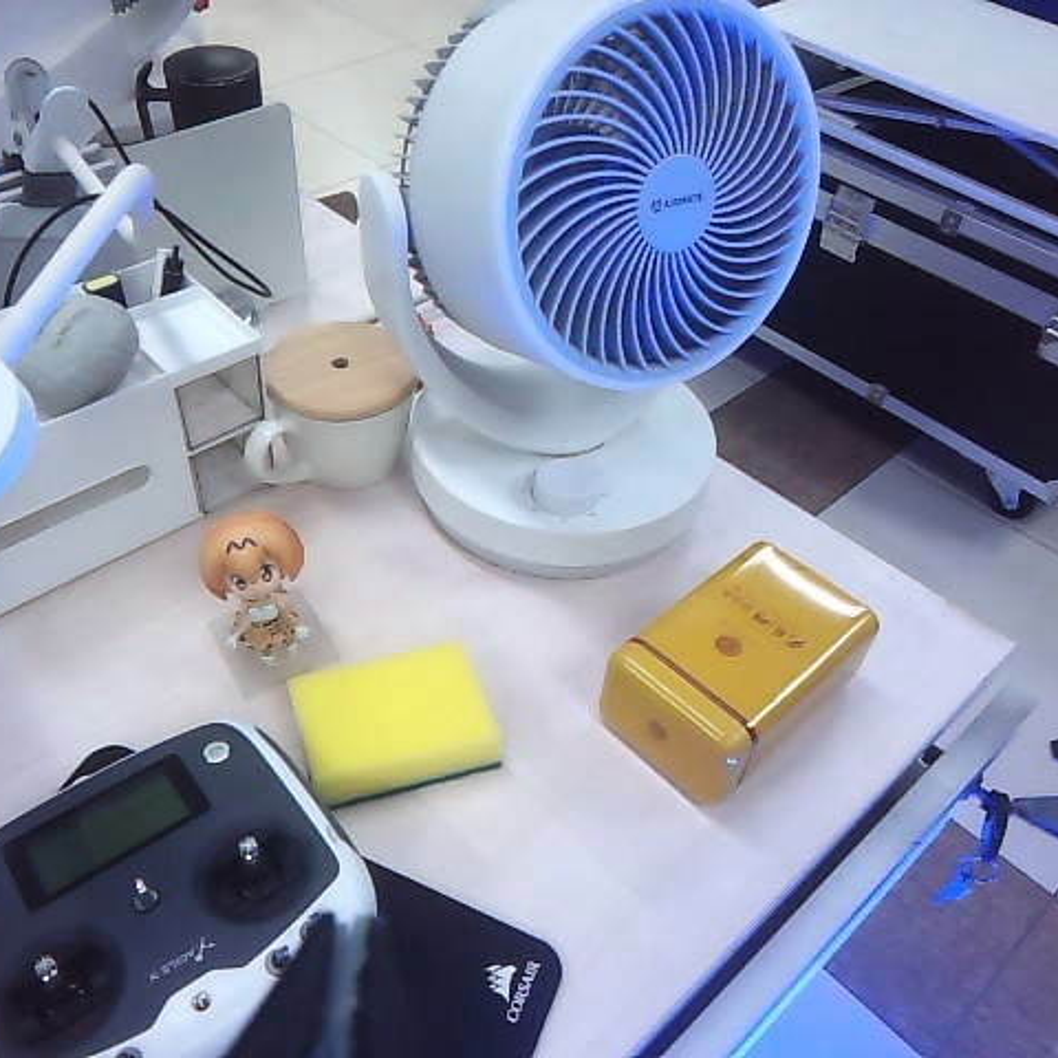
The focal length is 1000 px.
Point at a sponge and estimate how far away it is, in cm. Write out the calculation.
Position in the image: (400, 721)
Opposite edges: (304, 744), (486, 700)
Size in pixels = sqrt((486 - 304)^2 + (744 - 700)^2) = 187 px
Physical size ≈ 9.9 cm
Depth = focal length * physical size / size in pixels = 1000 * 9.9 / 187 = 52.9 cm
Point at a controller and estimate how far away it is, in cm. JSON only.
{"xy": [131, 915], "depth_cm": 42.7}
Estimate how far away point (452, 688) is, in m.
0.545
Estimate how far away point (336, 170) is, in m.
2.556
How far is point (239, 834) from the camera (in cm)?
45.6
